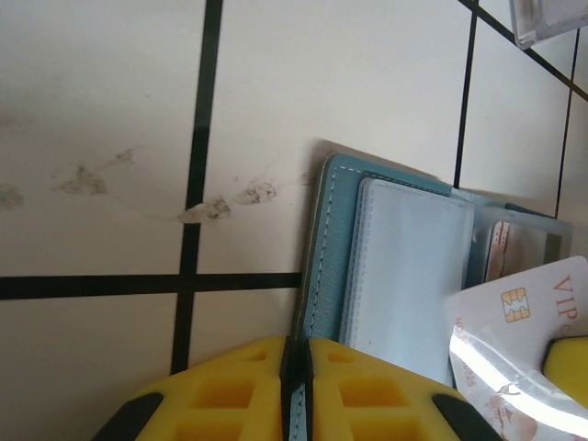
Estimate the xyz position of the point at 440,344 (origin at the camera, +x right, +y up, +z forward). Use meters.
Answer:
(0.050, -0.041, 0.121)

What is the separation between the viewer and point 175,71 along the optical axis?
7.4cm

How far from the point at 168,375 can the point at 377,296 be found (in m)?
0.06

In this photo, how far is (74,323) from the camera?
67 millimetres

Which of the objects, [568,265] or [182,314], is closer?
[182,314]

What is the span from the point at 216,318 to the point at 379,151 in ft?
0.22

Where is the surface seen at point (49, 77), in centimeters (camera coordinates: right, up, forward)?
(-4.1, 2.5, 6.1)

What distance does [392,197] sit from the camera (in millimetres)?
103

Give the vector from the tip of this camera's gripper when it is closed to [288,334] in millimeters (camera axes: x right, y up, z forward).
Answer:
(-3, 5, 2)

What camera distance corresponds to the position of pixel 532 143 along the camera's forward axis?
171 millimetres

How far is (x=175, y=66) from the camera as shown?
0.07m

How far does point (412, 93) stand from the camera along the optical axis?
0.12m

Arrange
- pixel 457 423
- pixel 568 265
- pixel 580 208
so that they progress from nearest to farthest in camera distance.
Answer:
pixel 457 423 → pixel 568 265 → pixel 580 208

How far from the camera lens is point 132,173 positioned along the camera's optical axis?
2.77 inches

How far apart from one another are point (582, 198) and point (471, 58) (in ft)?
0.46

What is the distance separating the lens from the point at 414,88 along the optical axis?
4.62 inches

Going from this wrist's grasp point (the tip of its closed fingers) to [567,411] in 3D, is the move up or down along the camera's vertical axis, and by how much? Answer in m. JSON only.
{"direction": "down", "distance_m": 0.037}

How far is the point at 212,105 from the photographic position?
7.9 cm

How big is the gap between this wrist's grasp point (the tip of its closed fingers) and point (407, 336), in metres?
0.04

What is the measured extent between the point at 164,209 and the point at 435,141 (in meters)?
0.10

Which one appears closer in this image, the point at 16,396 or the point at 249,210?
the point at 16,396

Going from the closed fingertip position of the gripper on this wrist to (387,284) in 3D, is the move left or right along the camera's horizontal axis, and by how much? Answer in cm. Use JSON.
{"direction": "right", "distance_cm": 2.6}

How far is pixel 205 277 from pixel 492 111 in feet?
0.44

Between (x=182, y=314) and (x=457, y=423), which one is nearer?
(x=457, y=423)

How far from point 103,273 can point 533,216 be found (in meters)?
0.16

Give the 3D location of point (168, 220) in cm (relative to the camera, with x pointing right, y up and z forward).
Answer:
(-2.6, 0.0, 7.5)

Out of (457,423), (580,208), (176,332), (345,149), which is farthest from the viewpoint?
(580,208)
